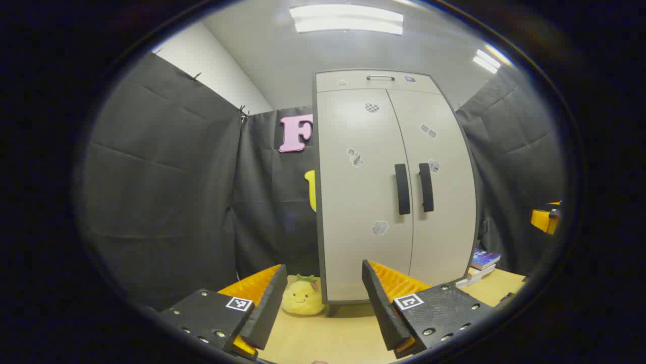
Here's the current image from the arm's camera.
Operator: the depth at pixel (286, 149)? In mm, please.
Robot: Maybe 1175 millimetres.
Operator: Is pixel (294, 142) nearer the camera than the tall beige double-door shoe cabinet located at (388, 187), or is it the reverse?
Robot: It's the tall beige double-door shoe cabinet located at (388, 187).
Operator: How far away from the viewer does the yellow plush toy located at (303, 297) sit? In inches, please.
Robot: It's 19.9 inches away.
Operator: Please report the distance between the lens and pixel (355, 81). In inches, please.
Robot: 20.5 inches from the camera.
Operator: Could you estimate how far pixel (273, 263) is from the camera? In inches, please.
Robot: I'd say 40.4 inches.
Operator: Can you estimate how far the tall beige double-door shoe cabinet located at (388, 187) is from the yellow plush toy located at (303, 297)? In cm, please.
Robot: About 58.2 centimetres apart.
